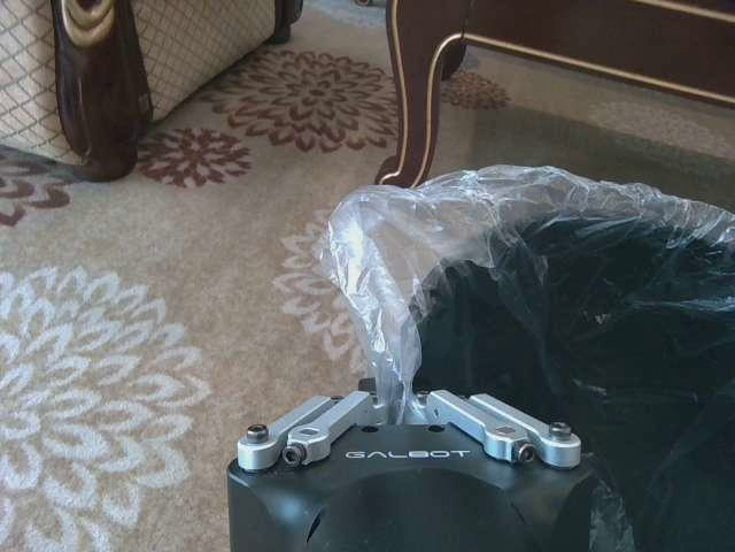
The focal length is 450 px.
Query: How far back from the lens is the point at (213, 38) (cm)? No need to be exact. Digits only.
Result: 101
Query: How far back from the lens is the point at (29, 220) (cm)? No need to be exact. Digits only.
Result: 72
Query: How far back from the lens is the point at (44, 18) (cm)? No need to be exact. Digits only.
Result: 61
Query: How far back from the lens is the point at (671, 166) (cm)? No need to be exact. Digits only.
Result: 123
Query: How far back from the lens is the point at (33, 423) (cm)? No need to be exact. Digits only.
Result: 50
